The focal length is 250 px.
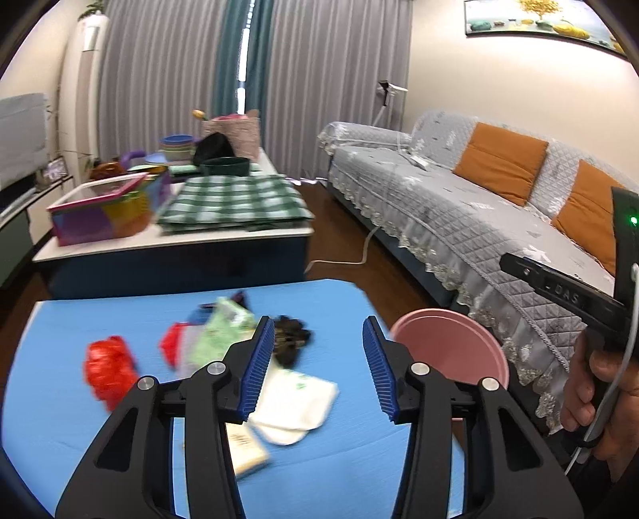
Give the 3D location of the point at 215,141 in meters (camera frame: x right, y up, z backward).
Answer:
(-0.325, 0.369, -0.653)

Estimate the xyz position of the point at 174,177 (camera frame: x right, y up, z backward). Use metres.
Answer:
(-0.438, 0.249, -0.620)

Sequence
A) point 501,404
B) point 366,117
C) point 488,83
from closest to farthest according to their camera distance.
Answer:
1. point 501,404
2. point 488,83
3. point 366,117

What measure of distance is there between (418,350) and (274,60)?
224.2cm

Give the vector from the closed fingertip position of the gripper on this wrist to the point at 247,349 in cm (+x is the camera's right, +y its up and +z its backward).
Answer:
(-2.8, 0.0, 4.1)

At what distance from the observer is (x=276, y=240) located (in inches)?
15.28

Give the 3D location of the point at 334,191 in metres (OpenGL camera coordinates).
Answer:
(0.102, 0.492, -1.716)

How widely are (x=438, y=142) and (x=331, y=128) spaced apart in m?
0.789

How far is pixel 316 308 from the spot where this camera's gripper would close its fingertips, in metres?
0.265

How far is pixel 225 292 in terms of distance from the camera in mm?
395

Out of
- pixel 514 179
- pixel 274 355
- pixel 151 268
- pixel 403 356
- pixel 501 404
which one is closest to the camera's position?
pixel 501 404

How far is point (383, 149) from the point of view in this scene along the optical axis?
1673mm

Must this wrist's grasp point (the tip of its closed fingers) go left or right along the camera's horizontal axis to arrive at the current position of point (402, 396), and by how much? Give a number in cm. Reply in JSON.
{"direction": "right", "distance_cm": 2.6}

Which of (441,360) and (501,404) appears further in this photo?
(441,360)

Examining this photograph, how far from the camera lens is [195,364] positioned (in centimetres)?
21.0

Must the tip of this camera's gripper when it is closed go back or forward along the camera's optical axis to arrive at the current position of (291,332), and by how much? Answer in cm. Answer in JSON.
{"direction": "forward", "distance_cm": 17.3}

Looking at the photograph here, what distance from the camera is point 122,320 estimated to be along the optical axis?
0.300m

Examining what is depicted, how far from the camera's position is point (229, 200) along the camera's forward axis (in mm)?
457

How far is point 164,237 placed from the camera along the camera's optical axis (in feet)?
1.117

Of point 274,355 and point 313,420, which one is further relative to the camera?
point 274,355

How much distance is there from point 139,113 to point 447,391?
2.433 meters

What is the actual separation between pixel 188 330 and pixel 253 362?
201mm

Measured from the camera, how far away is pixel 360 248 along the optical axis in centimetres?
121.6

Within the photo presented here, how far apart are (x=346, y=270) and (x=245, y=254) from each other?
0.702m

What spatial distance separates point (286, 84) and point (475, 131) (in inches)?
60.82

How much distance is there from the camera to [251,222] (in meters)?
0.381
